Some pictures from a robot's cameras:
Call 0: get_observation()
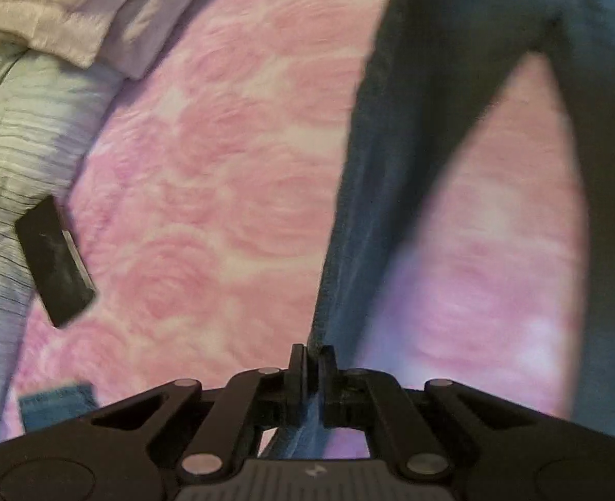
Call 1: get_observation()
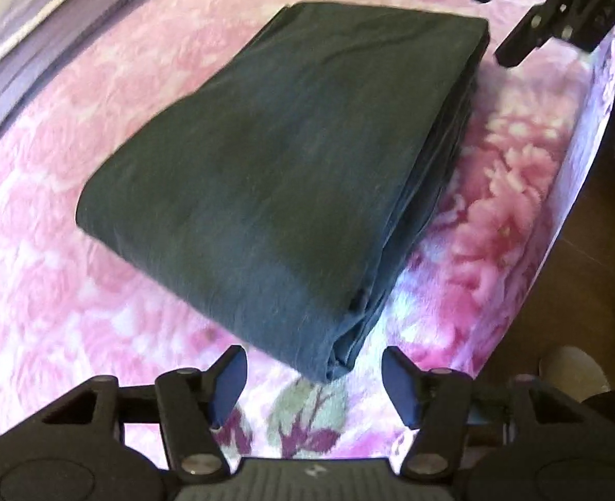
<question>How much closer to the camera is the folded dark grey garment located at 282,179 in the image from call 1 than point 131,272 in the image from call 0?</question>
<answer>142 mm</answer>
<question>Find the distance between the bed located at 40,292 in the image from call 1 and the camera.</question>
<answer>~312 mm</answer>
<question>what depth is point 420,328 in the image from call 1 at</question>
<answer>~212 mm</answer>
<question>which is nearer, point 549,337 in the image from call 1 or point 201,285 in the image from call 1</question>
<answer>point 201,285 in the image from call 1</answer>
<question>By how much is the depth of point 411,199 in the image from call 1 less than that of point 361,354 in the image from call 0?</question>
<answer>82 mm</answer>
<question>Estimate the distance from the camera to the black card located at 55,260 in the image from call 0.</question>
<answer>~356 mm</answer>
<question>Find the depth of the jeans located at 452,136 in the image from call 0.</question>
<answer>~329 mm</answer>
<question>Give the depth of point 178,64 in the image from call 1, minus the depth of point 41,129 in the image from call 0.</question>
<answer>87 mm</answer>
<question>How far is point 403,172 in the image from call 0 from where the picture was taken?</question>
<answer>~317 mm</answer>
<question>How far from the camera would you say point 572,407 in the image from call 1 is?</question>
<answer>~70 mm</answer>
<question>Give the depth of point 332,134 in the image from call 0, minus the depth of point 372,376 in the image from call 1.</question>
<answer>153 mm</answer>
